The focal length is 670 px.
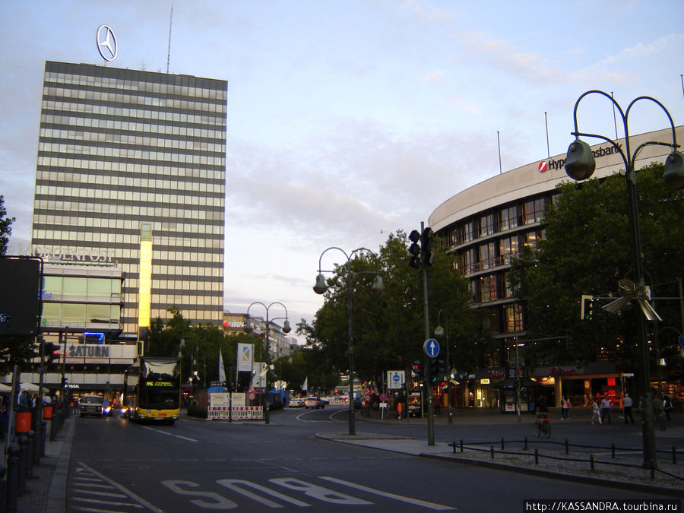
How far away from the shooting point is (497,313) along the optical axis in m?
72.4

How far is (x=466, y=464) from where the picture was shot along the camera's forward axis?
54.3 ft

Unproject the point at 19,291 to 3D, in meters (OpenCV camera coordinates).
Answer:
(-4.45, 0.48, 9.29)

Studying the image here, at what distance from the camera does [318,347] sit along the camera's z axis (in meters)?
69.0

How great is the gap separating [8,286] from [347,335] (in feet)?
179

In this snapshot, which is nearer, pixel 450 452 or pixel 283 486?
pixel 283 486

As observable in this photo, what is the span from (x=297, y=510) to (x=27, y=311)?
4797 millimetres

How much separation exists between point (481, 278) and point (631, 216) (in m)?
61.6

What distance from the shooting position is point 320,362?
2670 inches

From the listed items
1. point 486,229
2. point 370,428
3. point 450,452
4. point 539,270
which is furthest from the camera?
point 486,229

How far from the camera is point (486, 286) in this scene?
7438cm

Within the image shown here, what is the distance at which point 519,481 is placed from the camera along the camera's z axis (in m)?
13.2

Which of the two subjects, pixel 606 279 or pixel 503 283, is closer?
pixel 606 279

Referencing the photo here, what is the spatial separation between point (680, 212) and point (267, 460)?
3599cm

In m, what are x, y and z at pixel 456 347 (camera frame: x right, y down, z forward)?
(10.16, 8.10, 59.84)

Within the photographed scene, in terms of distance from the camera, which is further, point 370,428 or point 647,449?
point 370,428

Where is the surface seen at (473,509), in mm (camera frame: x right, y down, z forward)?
(1937, 3717, 9891)

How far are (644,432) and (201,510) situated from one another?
29.0 ft

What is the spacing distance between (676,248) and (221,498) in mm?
38207

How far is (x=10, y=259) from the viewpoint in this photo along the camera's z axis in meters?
9.44

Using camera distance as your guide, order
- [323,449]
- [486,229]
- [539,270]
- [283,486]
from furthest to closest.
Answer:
[486,229] > [539,270] > [323,449] > [283,486]

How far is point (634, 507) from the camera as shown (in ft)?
31.9

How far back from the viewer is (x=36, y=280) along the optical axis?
9406 millimetres
